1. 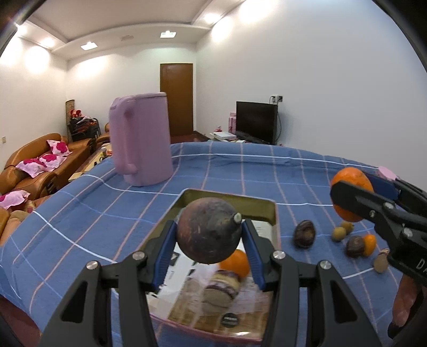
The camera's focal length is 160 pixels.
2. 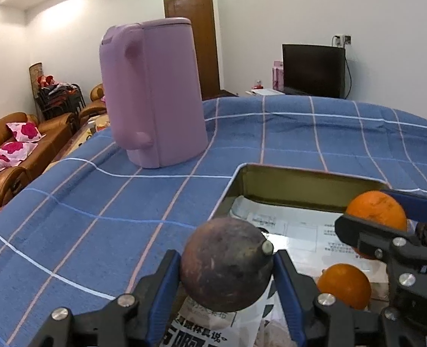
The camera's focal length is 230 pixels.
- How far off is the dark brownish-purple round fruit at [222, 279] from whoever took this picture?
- 92 mm.
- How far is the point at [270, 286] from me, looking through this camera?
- 153 mm.
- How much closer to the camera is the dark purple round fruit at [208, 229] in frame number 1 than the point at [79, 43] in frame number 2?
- 3015 mm.
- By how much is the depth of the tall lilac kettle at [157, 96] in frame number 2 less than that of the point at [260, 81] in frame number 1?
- 1400 mm.
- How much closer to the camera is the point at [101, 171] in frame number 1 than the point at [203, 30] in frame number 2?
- 3317 mm.
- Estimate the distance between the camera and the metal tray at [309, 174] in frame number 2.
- 205 mm.
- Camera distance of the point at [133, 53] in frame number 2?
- 255 mm.
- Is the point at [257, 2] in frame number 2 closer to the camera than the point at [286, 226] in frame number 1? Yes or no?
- No.
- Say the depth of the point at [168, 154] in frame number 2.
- 336 mm.
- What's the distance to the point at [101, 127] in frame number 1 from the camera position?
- 3320 mm.
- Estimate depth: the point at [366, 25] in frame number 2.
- 1075 mm.
